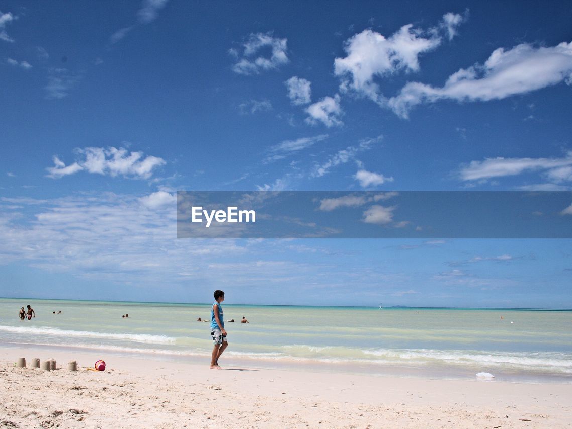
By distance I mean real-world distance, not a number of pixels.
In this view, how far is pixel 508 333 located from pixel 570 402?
21.5m

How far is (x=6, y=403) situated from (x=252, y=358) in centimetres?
820

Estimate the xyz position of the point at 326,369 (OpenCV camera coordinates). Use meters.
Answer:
(1.10, 4.22, 11.72)

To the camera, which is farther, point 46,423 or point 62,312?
point 62,312

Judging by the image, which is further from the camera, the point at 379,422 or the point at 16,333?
the point at 16,333

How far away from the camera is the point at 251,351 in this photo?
604 inches

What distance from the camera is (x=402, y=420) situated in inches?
245

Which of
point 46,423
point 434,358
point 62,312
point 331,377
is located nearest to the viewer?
point 46,423

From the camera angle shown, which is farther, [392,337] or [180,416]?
[392,337]

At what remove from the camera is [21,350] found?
13.6m

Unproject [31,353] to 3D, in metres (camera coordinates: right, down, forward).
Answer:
(-7.71, 4.24, 12.82)

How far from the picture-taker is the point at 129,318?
3882cm

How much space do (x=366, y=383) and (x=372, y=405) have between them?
2330 millimetres

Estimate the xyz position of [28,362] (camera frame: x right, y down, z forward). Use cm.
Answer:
(-648, 375, 1066)

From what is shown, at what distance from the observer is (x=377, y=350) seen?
1632 cm

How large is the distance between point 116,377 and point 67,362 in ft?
10.4

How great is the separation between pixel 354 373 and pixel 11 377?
7.64 meters

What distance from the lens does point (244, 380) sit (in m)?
9.03

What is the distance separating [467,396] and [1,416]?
785 cm

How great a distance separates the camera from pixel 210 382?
8510 millimetres

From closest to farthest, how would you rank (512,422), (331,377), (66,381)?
1. (512,422)
2. (66,381)
3. (331,377)

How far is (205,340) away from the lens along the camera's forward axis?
18709mm

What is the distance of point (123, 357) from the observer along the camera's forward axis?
1259 centimetres
